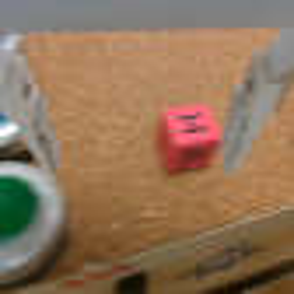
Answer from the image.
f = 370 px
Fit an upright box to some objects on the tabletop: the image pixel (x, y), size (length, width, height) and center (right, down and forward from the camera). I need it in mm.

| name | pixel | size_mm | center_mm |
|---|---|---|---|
| red letter cube | [187, 138] | [37, 34, 36] | [29, -5, 271] |

